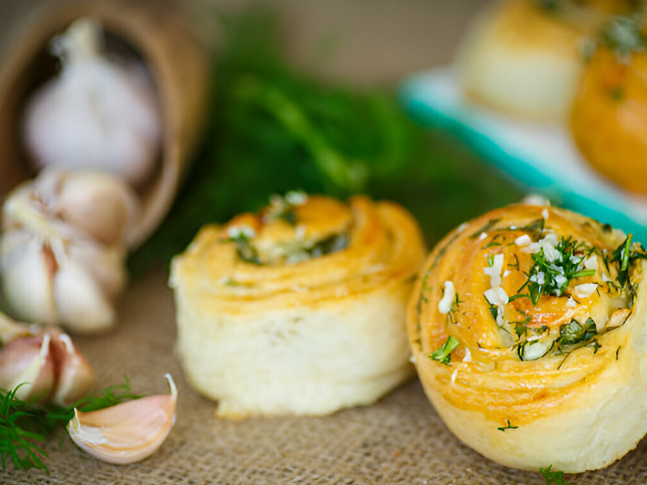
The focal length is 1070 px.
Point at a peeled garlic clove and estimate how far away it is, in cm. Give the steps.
Position in the image: (126, 428)
Endpoints: (76, 444), (175, 411)
Span in pixels = √((175 - 76)² + (444 - 411)²) = 104 px
True span ≈ 2.8 cm
Depth = focal length × true span / span in pixels = 1070 × 2.8 / 104 = 28.8 cm
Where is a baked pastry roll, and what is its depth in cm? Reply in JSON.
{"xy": [546, 338], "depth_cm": 26.5}
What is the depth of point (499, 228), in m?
0.285
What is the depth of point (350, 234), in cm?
32.7
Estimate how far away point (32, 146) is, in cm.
39.7
